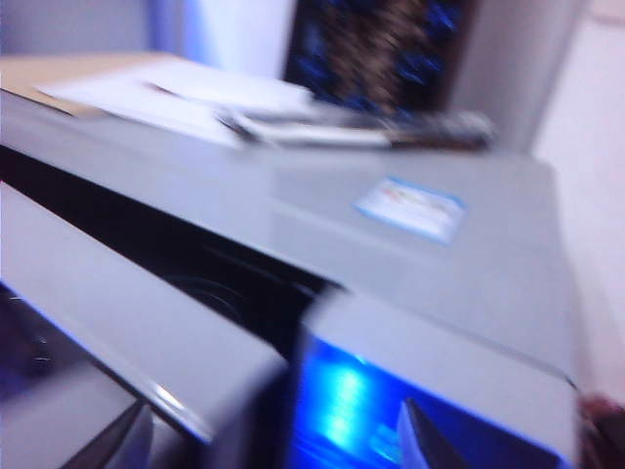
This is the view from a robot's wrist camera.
**Question:** Please compare the surface at (178,70) and the surface at (563,446) and say which is nearer to the camera. Reply in plain English.
**Answer:** Looks like the surface at (563,446).

**Question:** Which of the two, the surface at (115,48) or the microwave door at (126,321), is further from the camera? Reply in plain English.
**Answer:** Looks like the surface at (115,48).

**Question:** Please give distance of the surface at (563,446) from the microwave door at (126,321). A rough figure will do. Reply in plain English.
**Answer:** Roughly 13cm.

**Question:** Guess how far the surface at (479,383) is from the lens. A rough figure will do. Reply in plain English.
**Answer:** The camera is 13cm from the surface at (479,383).

**Question:** How far from the camera would you say the surface at (367,419) is? A rough figure will do. Reply in plain English.
**Answer:** Maybe 14cm.

